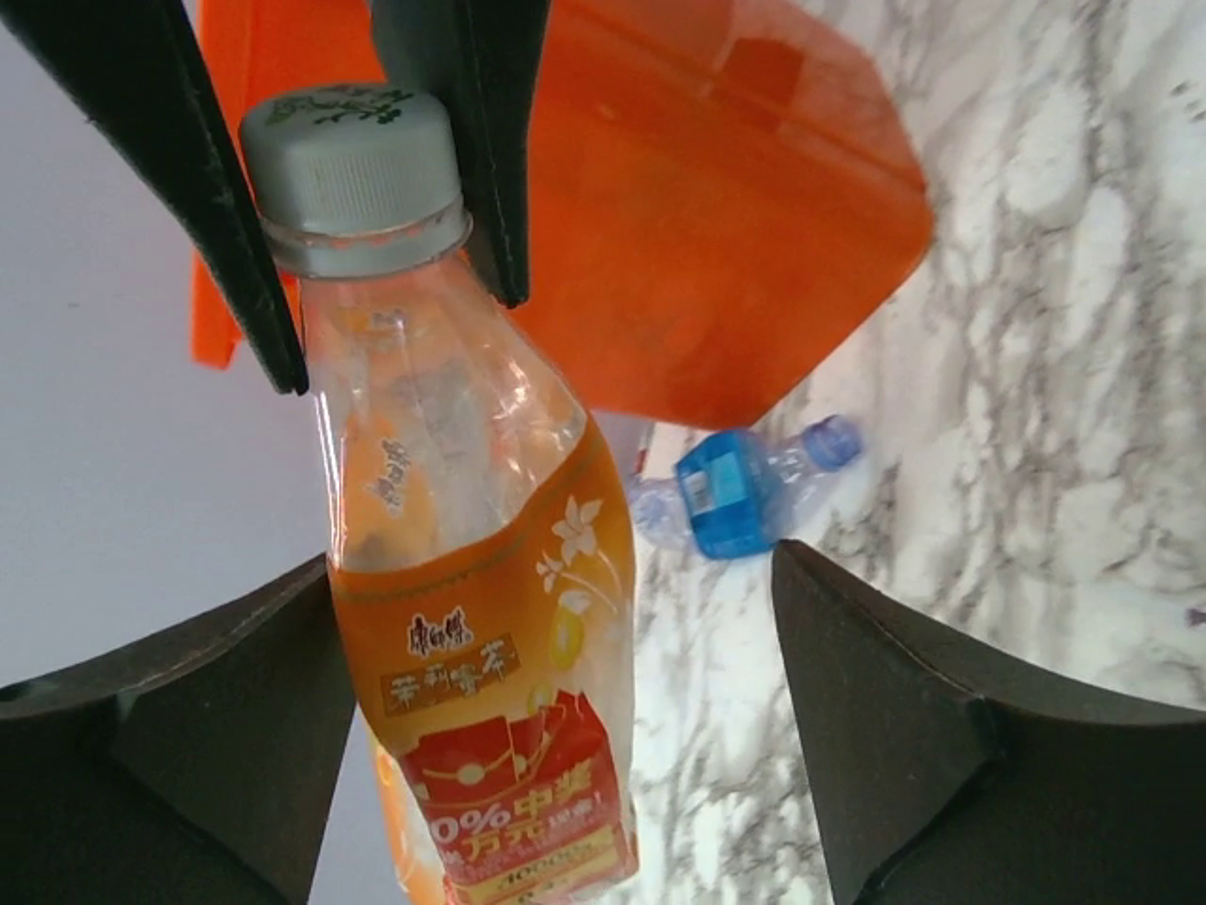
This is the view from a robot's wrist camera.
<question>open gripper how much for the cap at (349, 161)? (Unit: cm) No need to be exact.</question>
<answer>3cm</answer>
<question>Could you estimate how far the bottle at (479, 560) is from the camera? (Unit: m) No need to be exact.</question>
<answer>0.11m</answer>
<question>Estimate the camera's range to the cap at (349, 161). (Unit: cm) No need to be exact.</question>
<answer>10cm</answer>
